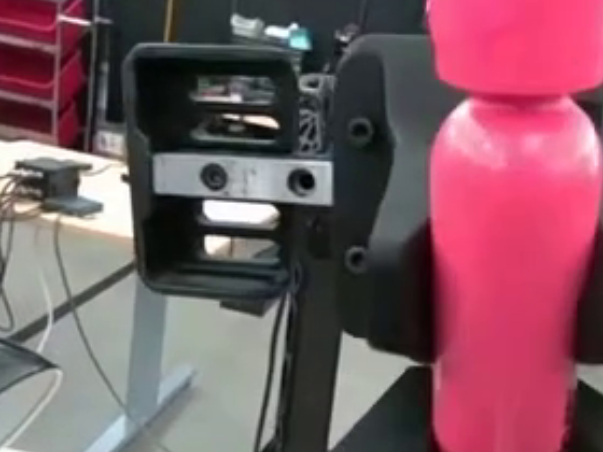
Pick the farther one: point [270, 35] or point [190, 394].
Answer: point [270, 35]
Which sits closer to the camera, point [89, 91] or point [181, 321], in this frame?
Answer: point [181, 321]
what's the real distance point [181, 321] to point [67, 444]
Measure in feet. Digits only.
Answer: 3.4
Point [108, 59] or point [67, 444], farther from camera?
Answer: point [108, 59]
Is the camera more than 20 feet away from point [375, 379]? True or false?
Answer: false
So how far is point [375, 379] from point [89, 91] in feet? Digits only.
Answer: 9.4
